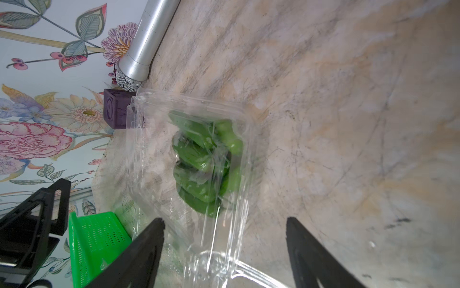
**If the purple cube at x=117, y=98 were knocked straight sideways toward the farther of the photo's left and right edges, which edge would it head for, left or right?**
right

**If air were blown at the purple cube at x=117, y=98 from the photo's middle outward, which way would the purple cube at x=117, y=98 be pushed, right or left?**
left

